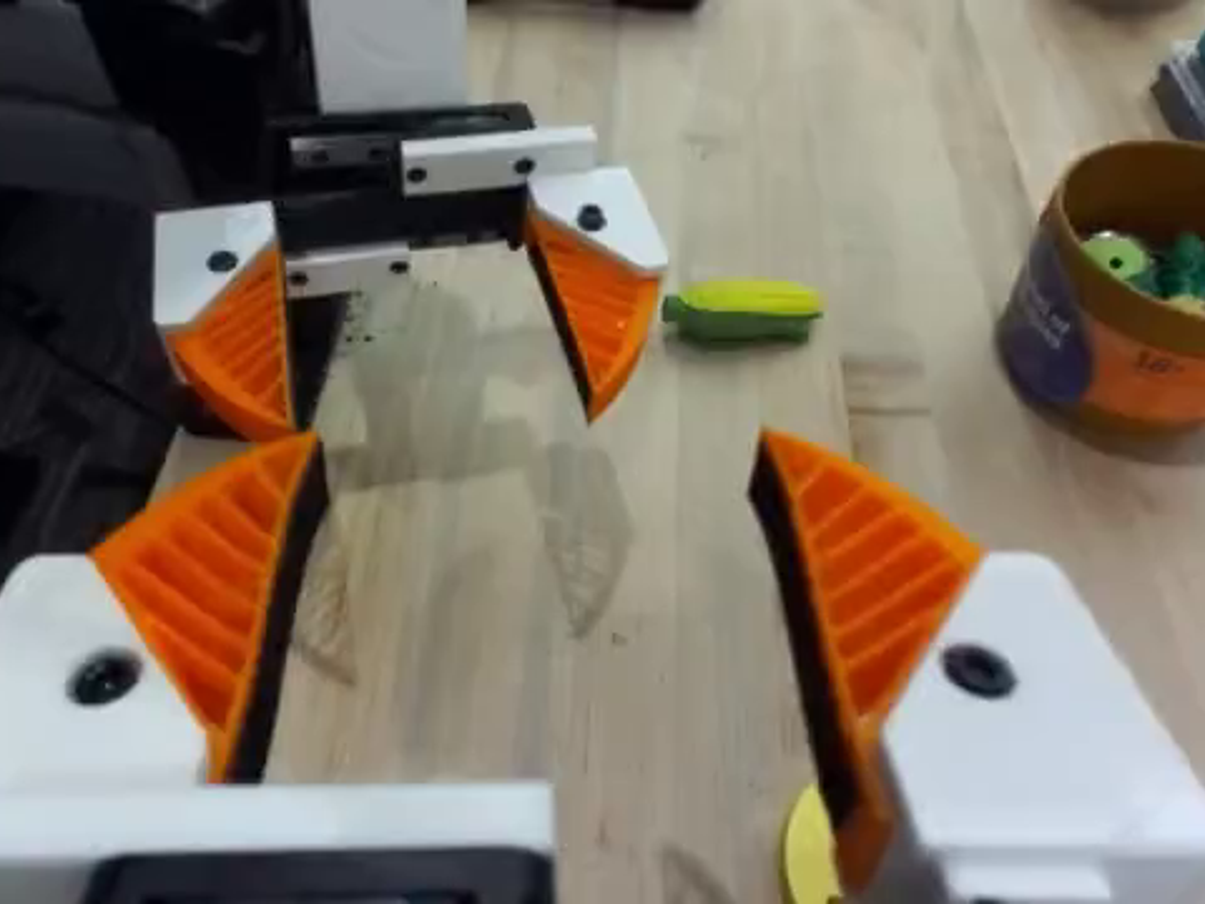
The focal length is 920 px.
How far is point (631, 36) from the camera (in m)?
0.739
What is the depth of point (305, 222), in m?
0.347
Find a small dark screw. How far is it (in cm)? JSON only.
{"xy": [977, 669], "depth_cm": 11.7}
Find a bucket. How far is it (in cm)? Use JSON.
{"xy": [1140, 365], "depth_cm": 44.3}
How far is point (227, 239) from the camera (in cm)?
32.0
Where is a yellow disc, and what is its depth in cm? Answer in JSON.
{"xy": [812, 850], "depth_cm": 35.2}
